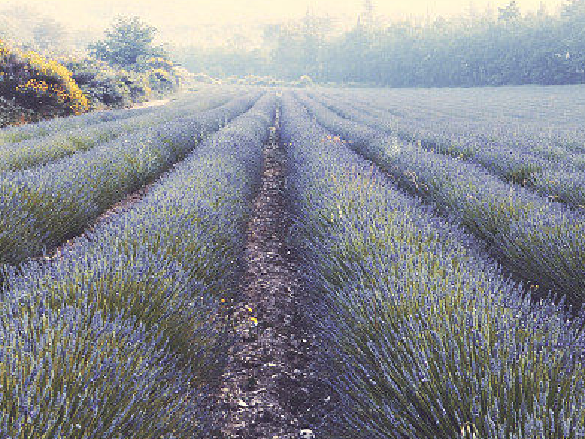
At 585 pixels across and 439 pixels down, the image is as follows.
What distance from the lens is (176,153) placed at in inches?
347

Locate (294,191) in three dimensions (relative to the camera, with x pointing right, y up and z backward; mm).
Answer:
(73, 315, -5815)

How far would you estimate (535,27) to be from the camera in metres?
46.8

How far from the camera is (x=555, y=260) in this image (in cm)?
270

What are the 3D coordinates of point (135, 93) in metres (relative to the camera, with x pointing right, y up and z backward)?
(-7.24, 6.11, -26.41)

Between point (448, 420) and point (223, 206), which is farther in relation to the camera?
point (223, 206)

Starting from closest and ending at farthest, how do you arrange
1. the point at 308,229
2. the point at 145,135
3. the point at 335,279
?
1. the point at 335,279
2. the point at 308,229
3. the point at 145,135

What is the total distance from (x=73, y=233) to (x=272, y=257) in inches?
73.7

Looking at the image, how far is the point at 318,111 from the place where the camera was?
1844 centimetres

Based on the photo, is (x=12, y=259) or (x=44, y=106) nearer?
(x=12, y=259)

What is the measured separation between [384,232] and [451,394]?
1477 millimetres

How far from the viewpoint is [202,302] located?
9.19 feet

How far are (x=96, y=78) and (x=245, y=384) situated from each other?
1938cm

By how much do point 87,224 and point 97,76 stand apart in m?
16.9

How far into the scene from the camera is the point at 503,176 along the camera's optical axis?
5904mm

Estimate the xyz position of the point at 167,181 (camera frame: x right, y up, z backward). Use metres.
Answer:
(-1.20, 0.39, -5.49)

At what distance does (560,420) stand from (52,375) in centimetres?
138

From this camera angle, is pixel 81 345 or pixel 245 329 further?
pixel 245 329

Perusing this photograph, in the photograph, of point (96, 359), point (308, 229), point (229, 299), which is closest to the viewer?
point (96, 359)

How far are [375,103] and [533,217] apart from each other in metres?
21.5

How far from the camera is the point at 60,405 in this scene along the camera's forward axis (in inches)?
57.8

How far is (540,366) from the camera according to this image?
4.66ft

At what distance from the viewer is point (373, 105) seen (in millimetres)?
22433
